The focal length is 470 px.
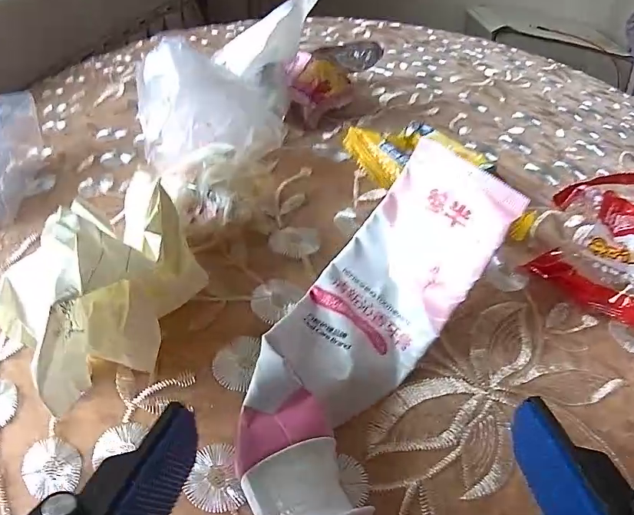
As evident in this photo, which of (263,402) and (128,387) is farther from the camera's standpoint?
(128,387)

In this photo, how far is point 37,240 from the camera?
22.7 cm

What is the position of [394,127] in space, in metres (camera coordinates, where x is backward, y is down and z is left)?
(-0.321, -0.092, -0.054)

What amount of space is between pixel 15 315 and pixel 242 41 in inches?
8.27

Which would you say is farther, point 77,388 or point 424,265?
point 424,265

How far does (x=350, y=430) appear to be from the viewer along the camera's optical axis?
15.0 cm

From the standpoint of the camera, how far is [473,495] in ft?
0.426

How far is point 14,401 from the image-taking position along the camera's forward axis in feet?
0.501

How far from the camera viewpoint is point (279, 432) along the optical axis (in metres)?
0.116

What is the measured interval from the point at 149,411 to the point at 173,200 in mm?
84

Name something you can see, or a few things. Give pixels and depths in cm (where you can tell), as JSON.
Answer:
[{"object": "red wrapper", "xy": [610, 252], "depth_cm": 16.9}, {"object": "yellow wrapper", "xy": [387, 148], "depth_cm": 22.8}, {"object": "clear plastic bag", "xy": [203, 113]}]

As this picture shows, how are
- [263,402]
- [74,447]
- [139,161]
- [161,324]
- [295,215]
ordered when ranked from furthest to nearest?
[139,161], [295,215], [161,324], [74,447], [263,402]

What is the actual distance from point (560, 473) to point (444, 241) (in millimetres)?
97

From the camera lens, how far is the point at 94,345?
0.137 metres

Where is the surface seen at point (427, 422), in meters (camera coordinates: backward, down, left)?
(-0.152, 0.056, -0.038)

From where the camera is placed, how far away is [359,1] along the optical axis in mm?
1382

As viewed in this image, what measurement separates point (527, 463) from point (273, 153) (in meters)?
0.235

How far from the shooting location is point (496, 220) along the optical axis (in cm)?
15.4
